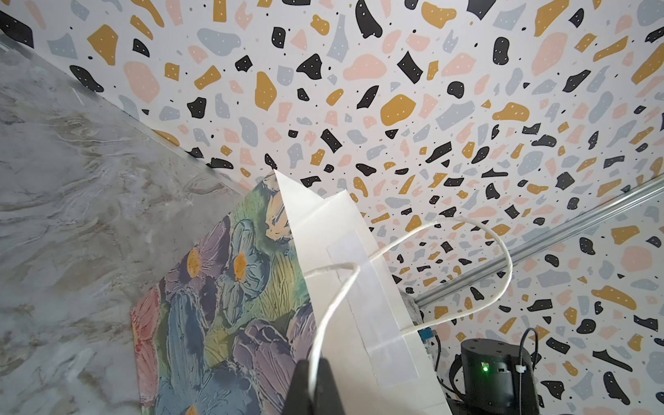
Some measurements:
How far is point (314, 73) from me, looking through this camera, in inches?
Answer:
roughly 18.3 in
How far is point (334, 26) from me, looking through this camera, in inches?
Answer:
roughly 16.8 in
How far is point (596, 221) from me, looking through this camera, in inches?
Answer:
roughly 30.6 in
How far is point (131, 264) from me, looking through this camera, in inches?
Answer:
roughly 13.0 in
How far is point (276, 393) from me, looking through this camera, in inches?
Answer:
roughly 5.7 in
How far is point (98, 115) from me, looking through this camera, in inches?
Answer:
roughly 16.2 in
